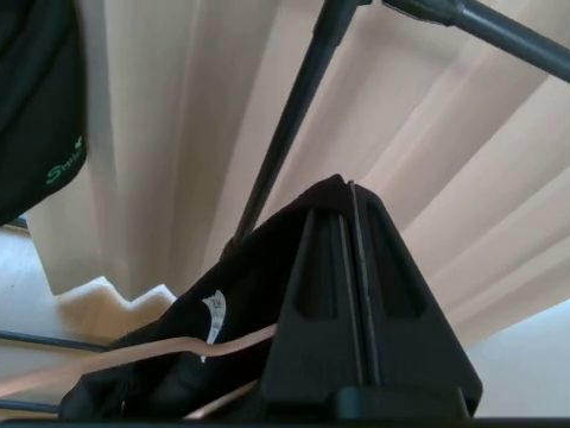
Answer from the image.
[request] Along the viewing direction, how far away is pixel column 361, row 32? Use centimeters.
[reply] 56 cm
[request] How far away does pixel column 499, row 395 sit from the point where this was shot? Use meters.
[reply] 1.13 m
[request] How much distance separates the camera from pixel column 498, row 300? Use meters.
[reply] 1.03 m
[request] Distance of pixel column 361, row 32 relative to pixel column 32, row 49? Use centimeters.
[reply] 43 cm
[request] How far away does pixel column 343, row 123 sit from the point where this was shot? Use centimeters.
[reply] 67 cm
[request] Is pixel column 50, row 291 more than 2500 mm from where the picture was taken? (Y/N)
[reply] N
